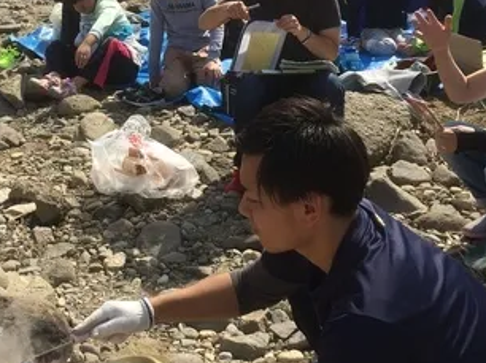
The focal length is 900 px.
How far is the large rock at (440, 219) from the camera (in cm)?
393.8
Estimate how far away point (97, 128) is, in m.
5.309
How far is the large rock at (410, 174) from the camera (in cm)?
437.9
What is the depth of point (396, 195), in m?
4.105
